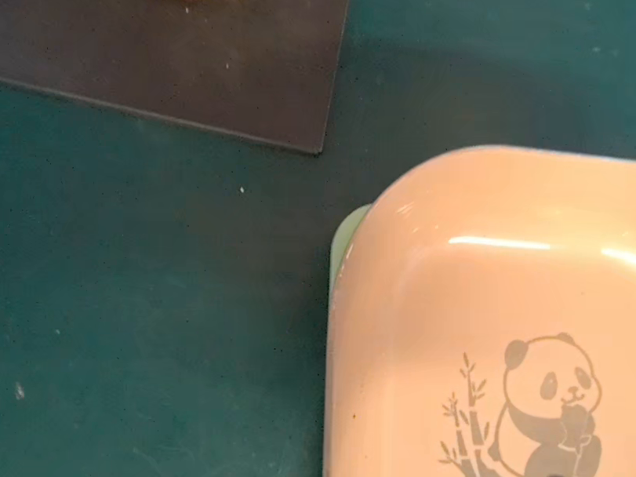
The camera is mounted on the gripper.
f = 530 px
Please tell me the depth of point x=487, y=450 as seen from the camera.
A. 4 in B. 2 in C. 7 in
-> C
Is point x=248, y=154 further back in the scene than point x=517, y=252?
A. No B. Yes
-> B
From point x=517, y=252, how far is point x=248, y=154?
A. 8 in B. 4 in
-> B
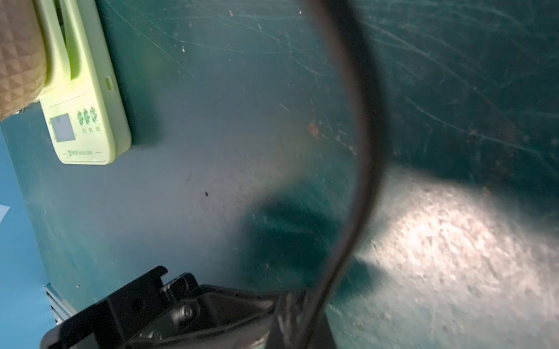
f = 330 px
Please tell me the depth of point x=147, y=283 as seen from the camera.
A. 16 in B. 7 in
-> B
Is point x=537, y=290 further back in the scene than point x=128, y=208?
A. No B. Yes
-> A
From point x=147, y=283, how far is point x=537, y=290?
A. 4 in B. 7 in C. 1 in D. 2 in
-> B
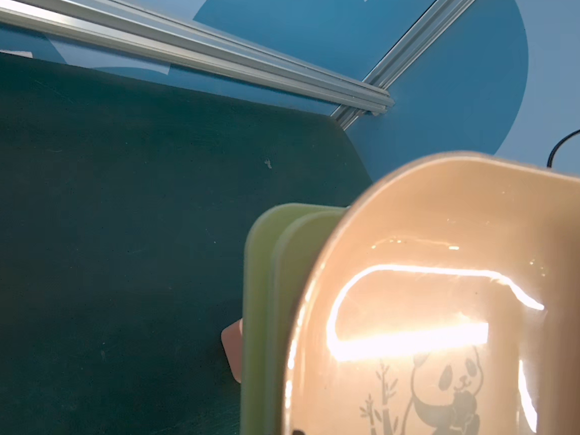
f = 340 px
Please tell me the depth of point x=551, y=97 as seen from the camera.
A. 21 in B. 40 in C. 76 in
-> A
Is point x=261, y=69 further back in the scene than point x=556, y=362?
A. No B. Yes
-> B
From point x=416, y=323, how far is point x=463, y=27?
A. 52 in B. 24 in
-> B
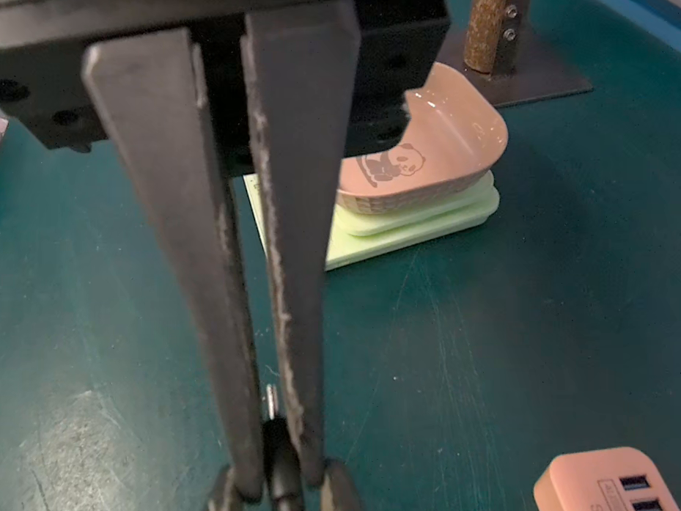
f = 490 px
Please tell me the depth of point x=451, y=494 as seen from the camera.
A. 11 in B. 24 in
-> A
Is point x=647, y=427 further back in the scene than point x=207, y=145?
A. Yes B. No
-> A
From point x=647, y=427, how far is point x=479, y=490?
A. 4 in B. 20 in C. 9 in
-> A
